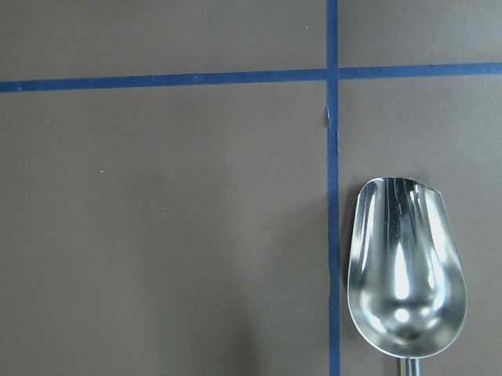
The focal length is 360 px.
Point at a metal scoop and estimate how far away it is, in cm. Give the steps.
Position in the image: (406, 267)
Opposite edges: (347, 276), (463, 276)
Span in pixels = 463 - 347 = 116 px
Actual span: about 10.3 cm
Distance from the camera = focal length * actual span / span in pixels = 360 * 10.3 / 116 = 32.0 cm
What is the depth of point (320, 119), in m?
0.33
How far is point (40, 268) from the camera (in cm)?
35.4
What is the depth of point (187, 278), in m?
0.35
